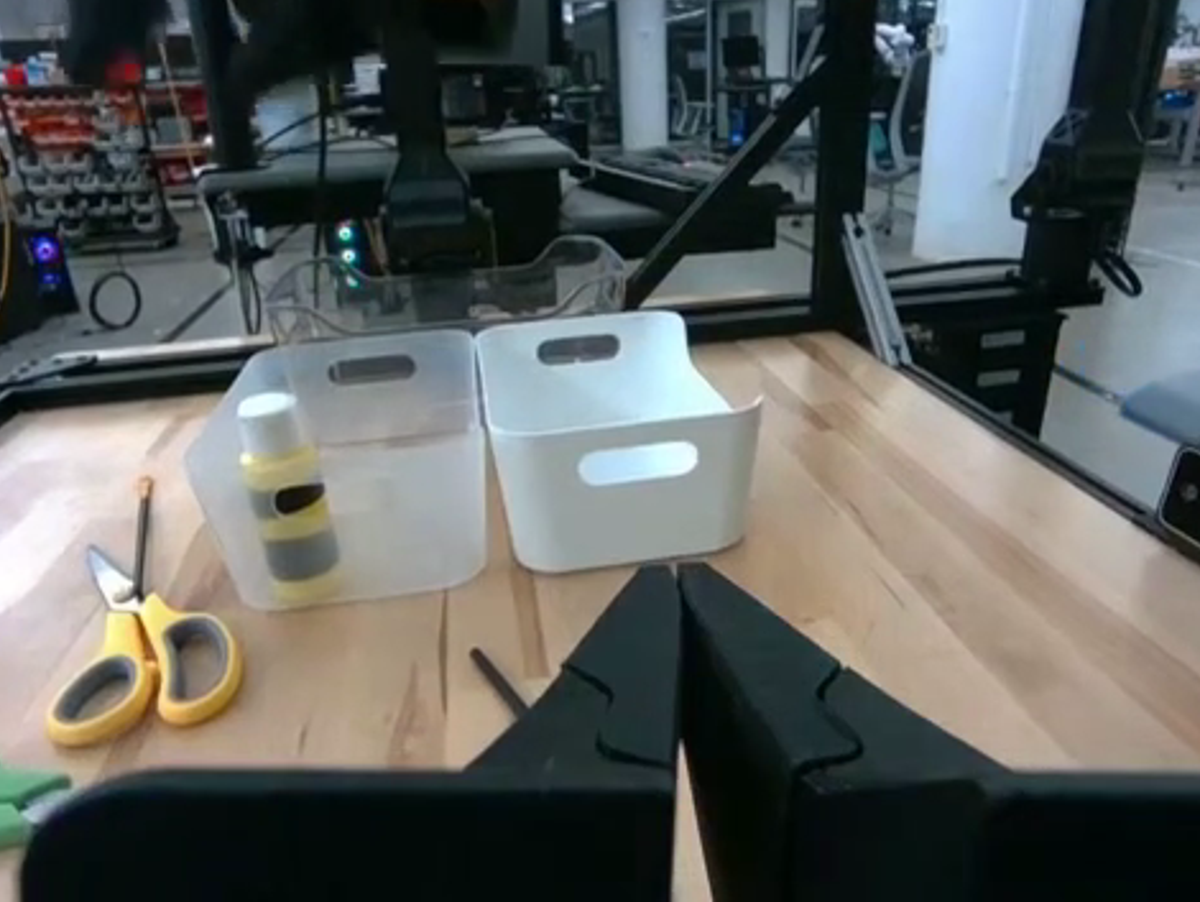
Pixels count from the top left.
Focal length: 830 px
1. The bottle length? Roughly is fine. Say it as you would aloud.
Ten centimetres
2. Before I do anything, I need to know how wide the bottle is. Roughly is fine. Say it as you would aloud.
Three centimetres
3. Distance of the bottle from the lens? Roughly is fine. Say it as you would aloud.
Thirty-seven centimetres
